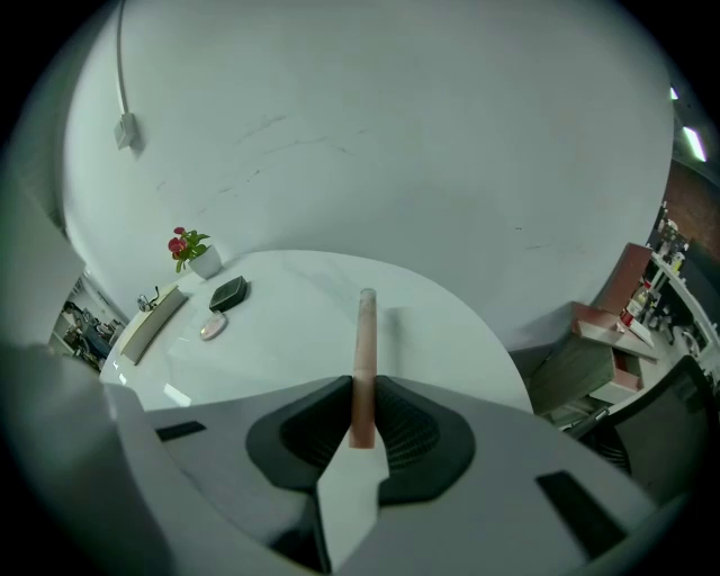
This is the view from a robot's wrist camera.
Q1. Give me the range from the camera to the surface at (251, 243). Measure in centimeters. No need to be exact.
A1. 41 cm

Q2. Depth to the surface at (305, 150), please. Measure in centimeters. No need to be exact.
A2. 26 cm

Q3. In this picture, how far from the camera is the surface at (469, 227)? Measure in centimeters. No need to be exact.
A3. 32 cm

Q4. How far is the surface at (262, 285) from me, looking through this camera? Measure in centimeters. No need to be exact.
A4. 28 cm

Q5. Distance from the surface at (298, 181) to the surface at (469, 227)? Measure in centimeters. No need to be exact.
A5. 38 cm

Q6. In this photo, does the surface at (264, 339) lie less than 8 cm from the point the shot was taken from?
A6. no

